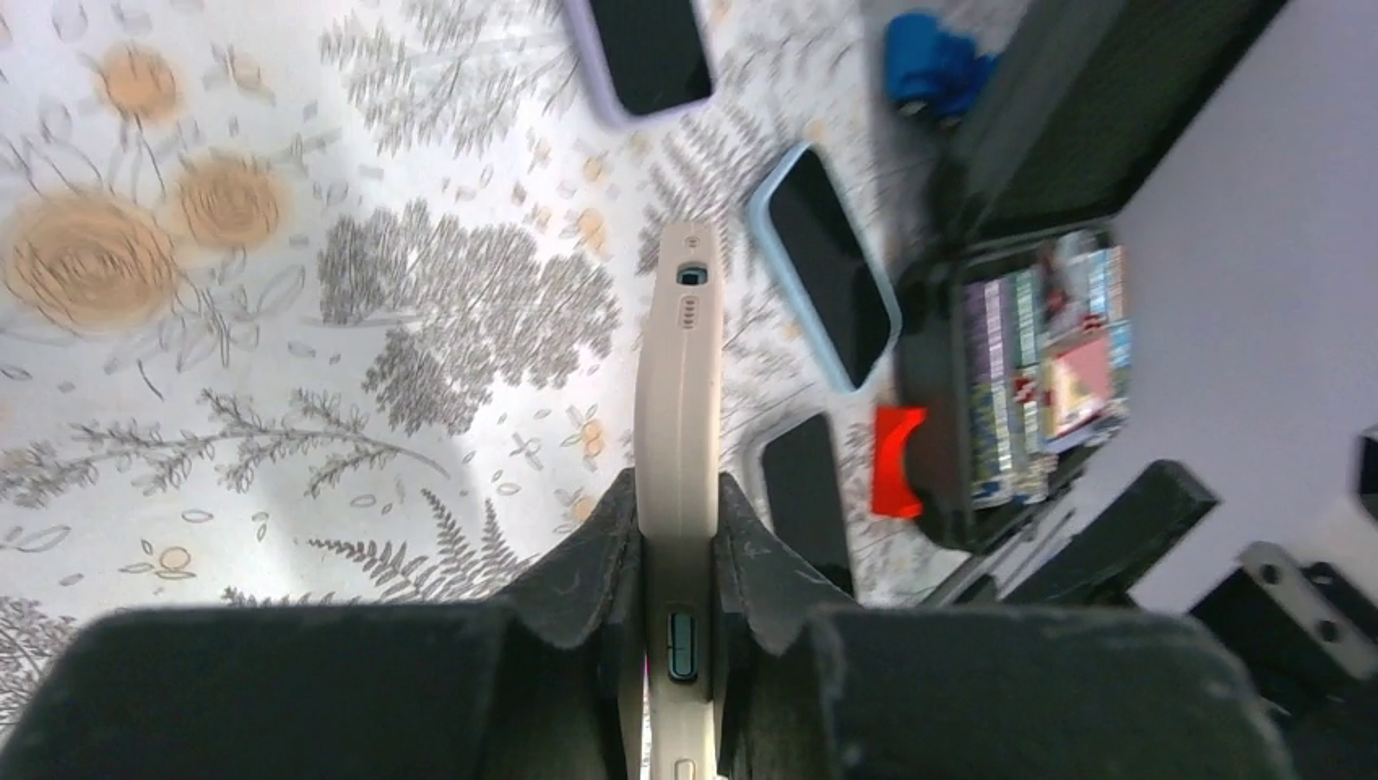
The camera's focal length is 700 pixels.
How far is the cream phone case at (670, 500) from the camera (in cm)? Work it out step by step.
True span ~ 1.2 cm
Endpoints: (638, 500), (717, 501)
Apparent span = sqrt((717 - 638)**2 + (501 - 500)**2) = 79 px
Distance = focal length * true span / apparent span = 700 * 1.2 / 79 = 10.6 cm
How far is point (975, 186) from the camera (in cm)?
42.7
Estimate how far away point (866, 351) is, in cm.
45.9
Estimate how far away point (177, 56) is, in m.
0.214
